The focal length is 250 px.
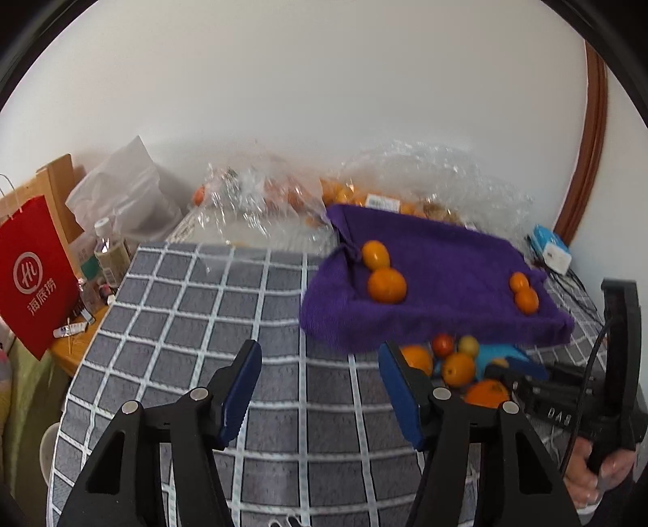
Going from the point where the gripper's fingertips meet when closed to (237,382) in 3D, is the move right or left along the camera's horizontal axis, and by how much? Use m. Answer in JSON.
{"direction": "left", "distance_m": 0.029}

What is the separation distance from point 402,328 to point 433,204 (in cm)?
32.3

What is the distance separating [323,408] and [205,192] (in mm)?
292

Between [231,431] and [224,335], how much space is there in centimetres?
14.8

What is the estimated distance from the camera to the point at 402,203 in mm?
401

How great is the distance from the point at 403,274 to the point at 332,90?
36.7 centimetres

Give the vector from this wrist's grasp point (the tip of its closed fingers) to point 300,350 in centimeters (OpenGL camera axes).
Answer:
(-1.6, -2.2, -6.8)

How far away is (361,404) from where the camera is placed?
0.558 feet

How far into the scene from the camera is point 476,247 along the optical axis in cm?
36.6

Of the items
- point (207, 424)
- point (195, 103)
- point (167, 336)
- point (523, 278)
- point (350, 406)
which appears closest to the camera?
point (207, 424)

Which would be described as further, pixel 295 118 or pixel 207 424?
pixel 295 118

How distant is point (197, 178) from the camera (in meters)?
0.47

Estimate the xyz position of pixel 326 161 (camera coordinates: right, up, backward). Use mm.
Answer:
(12, 239, -459)

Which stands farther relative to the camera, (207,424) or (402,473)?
(402,473)

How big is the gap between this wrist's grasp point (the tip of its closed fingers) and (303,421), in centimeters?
6.8

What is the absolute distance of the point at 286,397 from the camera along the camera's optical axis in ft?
0.55

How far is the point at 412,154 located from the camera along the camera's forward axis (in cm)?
37.1

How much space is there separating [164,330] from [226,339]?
0.200 ft

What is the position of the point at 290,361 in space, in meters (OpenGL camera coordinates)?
(-0.024, -0.064, -0.191)

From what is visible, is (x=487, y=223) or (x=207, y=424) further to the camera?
(x=487, y=223)

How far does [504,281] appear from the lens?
0.32 m

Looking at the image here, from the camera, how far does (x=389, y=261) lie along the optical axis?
11.06 inches

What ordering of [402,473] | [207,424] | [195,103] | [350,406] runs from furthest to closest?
1. [195,103]
2. [350,406]
3. [402,473]
4. [207,424]

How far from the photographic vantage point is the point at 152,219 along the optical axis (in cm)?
39.3

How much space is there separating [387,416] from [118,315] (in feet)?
0.87

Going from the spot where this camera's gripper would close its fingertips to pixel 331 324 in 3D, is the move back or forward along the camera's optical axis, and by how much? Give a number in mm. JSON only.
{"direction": "forward", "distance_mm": 56}

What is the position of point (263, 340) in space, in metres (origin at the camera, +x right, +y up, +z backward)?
(-0.049, -0.051, -0.205)
